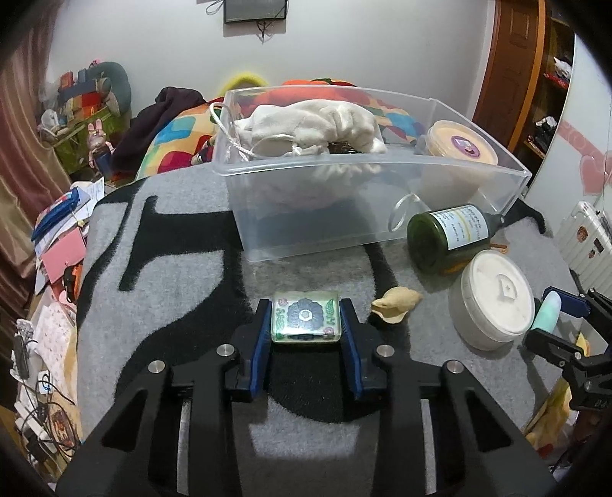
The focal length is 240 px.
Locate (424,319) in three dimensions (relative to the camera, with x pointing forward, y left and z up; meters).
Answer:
(0.127, -0.073, -0.045)

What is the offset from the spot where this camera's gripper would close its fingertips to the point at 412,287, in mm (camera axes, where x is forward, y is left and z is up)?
(12, -70, 8)

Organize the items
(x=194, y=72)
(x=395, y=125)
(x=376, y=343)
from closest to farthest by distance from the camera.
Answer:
(x=376, y=343) < (x=395, y=125) < (x=194, y=72)

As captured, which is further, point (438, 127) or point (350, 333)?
point (438, 127)

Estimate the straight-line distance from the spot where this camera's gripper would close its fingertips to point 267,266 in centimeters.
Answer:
3.7

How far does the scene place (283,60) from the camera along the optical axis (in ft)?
4.11

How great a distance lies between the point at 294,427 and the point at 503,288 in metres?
0.15

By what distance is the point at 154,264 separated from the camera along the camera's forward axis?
5.47 inches

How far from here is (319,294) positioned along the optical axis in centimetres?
11.5

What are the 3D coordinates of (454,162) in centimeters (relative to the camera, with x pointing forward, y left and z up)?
(11.3, -8.8, 5.0)

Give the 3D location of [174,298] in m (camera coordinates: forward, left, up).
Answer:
(0.125, 0.081, -0.031)

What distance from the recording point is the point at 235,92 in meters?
0.18

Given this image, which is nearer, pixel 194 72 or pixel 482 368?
pixel 482 368

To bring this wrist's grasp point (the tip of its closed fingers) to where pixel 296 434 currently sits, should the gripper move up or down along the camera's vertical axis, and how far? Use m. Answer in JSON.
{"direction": "down", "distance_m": 0.054}

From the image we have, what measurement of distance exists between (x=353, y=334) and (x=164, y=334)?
0.336 ft

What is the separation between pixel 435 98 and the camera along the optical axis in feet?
5.29

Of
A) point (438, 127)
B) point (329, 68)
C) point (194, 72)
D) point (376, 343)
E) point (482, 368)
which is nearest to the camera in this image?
point (376, 343)

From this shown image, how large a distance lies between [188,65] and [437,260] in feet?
5.93

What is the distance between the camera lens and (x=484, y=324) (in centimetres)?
10.1

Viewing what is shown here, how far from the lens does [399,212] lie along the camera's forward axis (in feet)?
0.47

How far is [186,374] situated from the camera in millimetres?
63

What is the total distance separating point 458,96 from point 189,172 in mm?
2542

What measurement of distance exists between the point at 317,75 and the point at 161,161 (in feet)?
4.74

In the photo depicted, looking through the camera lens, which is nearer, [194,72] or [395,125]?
[395,125]

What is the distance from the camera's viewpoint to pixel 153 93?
45.03 inches

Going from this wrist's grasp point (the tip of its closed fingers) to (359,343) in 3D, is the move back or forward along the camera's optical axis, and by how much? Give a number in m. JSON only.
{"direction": "back", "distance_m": 0.051}

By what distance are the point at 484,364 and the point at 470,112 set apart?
2.66 metres
